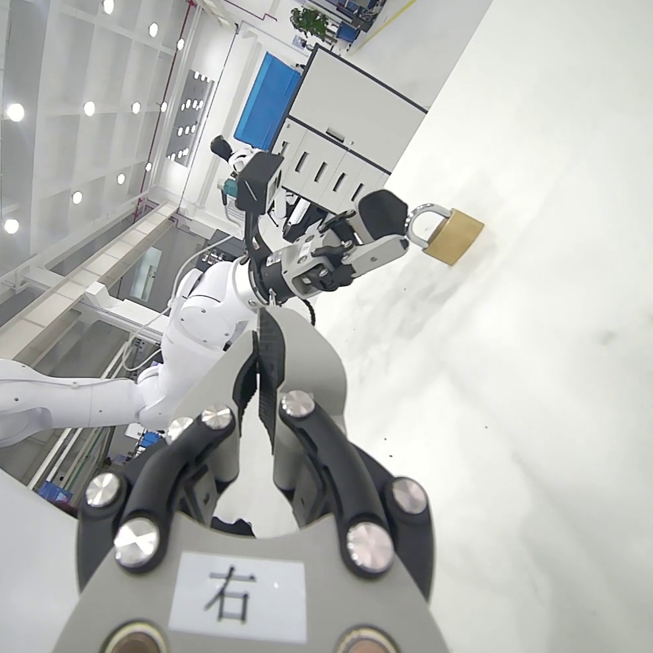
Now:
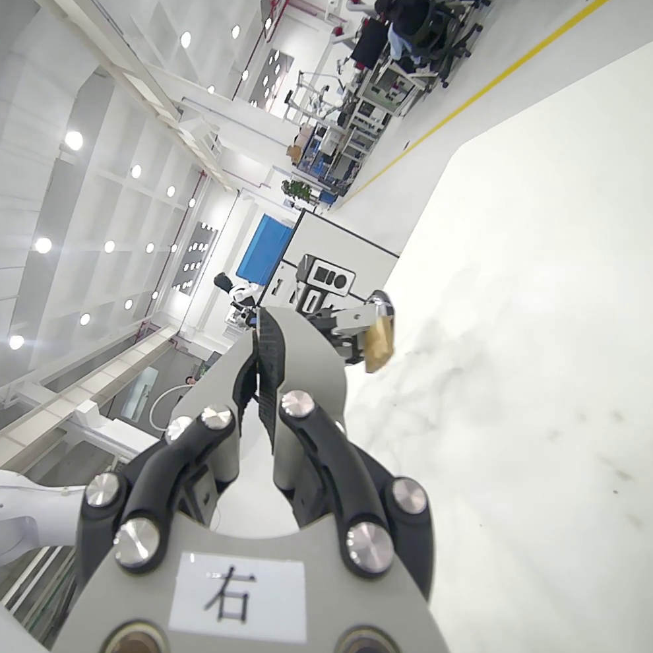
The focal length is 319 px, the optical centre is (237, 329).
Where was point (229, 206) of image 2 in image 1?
[227, 47]
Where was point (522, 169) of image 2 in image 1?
out of view
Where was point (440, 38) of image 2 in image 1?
out of view
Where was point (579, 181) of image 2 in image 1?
out of view
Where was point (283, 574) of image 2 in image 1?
on the gripper
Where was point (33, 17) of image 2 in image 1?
out of view
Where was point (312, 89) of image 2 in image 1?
out of view
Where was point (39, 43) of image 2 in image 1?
out of view
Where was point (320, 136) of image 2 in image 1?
out of view
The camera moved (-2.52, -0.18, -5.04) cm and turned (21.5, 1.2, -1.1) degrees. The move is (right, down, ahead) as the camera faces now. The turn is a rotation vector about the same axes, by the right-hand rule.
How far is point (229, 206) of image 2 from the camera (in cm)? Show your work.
In image 1: (227, 47)
Lens distortion: too large to triangulate
Estimated depth ≈ 717.7 cm
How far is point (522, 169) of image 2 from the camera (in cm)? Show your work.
In image 1: out of view, so can't triangulate
Estimated depth ≈ 34.8 cm
